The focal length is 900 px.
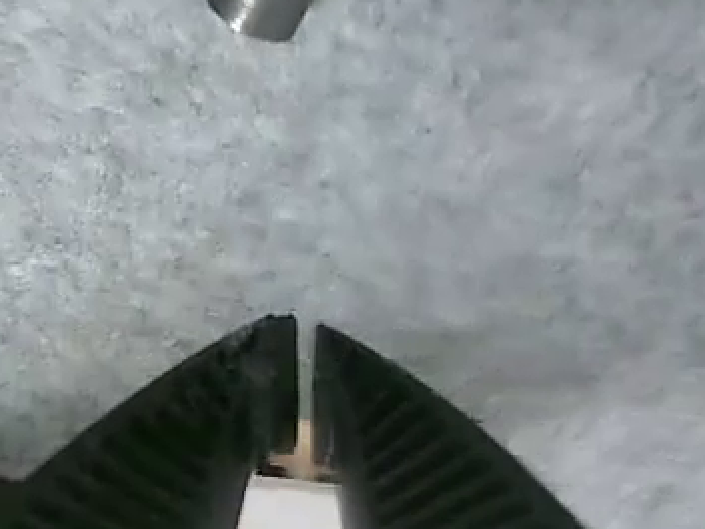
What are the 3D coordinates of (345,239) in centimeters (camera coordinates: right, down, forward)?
(-0.2, -0.6, 20.5)

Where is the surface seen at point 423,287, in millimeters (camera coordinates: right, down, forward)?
(17, 5, 213)

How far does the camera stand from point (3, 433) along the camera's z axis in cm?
25.6

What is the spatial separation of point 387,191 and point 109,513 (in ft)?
0.373

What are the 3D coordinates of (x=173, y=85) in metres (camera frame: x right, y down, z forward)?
(-0.036, -0.036, 0.180)

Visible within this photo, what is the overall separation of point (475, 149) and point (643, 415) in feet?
0.316

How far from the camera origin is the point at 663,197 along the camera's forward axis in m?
0.193

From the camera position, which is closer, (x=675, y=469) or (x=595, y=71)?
(x=595, y=71)

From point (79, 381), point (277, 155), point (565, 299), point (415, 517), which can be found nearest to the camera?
point (415, 517)

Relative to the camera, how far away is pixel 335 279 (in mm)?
213

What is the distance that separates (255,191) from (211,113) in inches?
0.83

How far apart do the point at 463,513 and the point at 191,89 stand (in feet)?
0.372

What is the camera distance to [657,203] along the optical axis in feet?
0.637

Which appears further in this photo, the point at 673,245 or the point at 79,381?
the point at 79,381

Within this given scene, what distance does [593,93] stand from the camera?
17.8cm

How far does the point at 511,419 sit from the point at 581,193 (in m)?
0.075

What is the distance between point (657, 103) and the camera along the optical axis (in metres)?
0.178

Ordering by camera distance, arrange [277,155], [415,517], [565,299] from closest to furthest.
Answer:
[415,517]
[277,155]
[565,299]

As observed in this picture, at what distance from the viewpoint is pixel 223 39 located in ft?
0.569

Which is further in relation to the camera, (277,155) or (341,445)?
(277,155)

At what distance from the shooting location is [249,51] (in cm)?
17.5

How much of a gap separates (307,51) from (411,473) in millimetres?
97

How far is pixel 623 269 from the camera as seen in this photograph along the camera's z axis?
20.7 centimetres
